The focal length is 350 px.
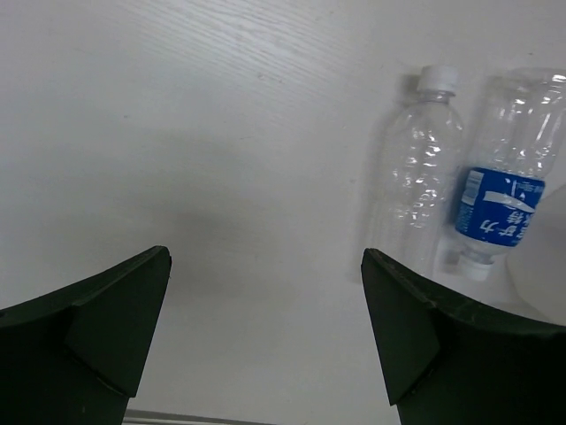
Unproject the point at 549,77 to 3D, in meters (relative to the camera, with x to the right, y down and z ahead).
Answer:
(0.282, -0.143, 0.355)

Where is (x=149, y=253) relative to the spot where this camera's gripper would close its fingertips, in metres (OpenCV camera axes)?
(-0.044, -0.002, -0.015)

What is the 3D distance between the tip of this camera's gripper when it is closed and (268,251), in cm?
19.7

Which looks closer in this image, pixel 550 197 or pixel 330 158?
pixel 330 158

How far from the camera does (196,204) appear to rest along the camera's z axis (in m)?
0.32

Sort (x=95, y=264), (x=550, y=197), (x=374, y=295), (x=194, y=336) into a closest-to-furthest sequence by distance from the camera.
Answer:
(x=374, y=295) < (x=95, y=264) < (x=194, y=336) < (x=550, y=197)

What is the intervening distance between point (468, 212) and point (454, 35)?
16.9 cm

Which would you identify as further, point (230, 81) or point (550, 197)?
point (550, 197)

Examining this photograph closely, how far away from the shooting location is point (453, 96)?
0.34 meters

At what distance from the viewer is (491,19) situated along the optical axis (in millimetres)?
324

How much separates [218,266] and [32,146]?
186mm

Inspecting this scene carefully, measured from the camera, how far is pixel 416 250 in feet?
1.25

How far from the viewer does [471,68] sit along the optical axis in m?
0.33

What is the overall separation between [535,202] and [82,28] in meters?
0.41

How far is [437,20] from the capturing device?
314mm

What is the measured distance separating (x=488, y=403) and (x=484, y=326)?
0.045 ft

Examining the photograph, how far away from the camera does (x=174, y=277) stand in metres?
0.33

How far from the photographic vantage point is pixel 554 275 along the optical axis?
351 mm

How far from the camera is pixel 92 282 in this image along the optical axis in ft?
0.33

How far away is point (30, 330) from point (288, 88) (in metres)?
0.28

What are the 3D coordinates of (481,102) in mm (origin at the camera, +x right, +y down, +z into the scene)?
(207, -115, 347)

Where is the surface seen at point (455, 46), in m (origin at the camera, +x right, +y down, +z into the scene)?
(0.170, -0.160, 0.325)

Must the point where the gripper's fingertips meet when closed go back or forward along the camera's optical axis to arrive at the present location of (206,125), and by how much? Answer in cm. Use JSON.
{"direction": "forward", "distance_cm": 14.9}

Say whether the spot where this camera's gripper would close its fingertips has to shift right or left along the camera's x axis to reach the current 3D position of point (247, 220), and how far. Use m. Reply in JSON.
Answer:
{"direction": "left", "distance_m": 0.022}

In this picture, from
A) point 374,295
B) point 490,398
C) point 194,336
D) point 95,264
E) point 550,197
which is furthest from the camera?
point 550,197

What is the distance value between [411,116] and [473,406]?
0.31m

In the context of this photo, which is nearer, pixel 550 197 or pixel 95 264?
pixel 95 264
